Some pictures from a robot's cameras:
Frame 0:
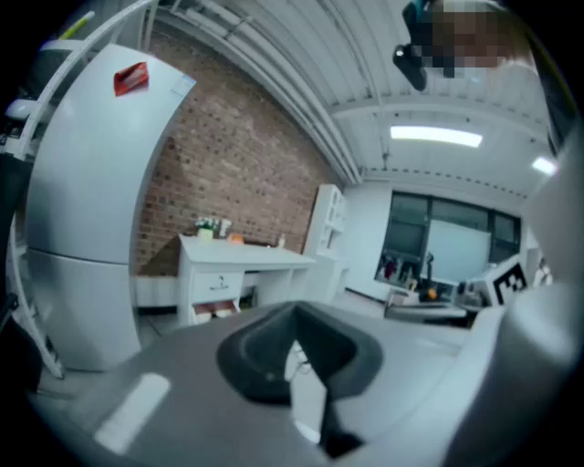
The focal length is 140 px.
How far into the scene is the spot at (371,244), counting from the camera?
Approximately 2.69 metres.
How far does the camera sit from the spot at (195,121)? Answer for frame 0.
0.78 metres from the camera.
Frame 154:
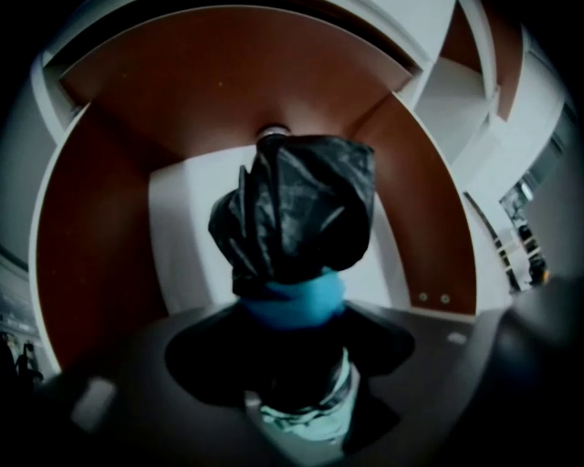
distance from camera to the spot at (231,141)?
Estimated at 0.12 metres.
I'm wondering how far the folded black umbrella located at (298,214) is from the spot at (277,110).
Close to 0.11 metres.
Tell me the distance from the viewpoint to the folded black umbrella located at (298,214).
Estimated at 0.08 metres.
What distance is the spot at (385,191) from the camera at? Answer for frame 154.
Roughly 0.16 metres.
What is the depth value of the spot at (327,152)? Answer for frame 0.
Roughly 2.08 metres.
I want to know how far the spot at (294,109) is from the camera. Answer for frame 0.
Close to 1.35 metres.
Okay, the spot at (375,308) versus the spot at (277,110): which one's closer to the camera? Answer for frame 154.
The spot at (375,308) is closer.
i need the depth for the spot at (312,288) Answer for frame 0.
The depth is 1.97 metres.
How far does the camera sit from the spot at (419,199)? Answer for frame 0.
Its depth is about 2.33 metres.
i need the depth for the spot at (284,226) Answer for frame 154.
Somewhere near 0.08 metres.
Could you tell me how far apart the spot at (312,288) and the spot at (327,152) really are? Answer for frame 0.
Approximately 2.23 metres.
